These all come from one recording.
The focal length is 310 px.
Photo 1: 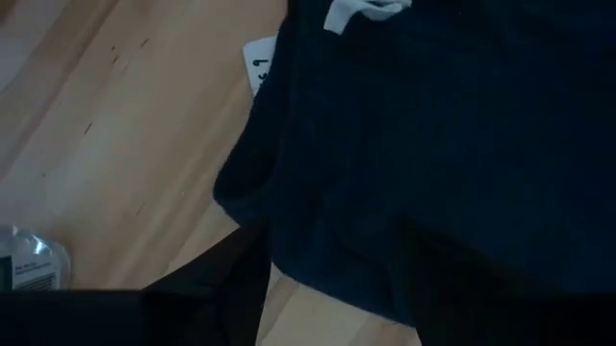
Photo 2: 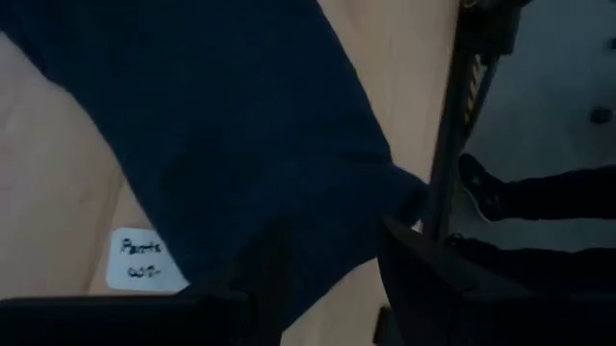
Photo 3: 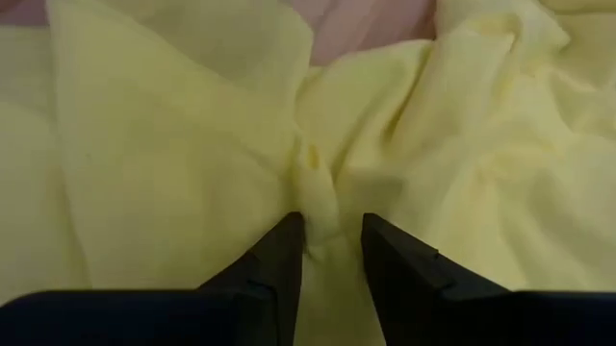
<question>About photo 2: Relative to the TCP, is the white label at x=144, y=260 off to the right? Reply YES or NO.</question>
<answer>NO.</answer>
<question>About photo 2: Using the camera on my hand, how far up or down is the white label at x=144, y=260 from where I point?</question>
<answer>Down: 2.1 in.</answer>
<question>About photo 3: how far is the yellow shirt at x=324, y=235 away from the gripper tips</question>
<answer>0.2 in.</answer>
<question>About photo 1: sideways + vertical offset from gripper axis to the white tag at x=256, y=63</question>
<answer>Left: 1.7 in; up: 2.2 in.</answer>
